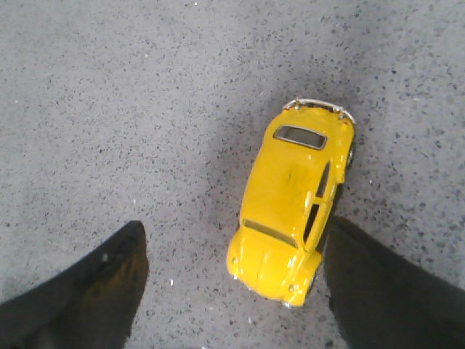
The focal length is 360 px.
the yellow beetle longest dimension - 108 mm
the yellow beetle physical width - 44 mm
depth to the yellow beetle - 172 mm
